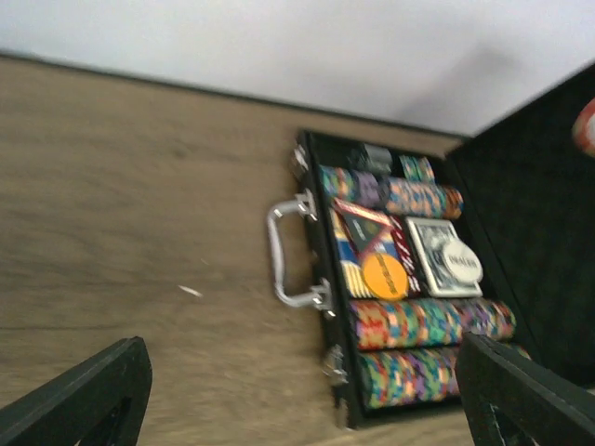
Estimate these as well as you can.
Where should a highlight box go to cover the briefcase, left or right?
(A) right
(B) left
(A) right
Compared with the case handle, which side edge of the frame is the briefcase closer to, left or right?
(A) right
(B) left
(A) right
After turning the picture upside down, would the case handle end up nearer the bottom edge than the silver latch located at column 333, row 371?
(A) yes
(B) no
(A) yes
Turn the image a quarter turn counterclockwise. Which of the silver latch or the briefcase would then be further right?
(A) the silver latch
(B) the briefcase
(A) the silver latch
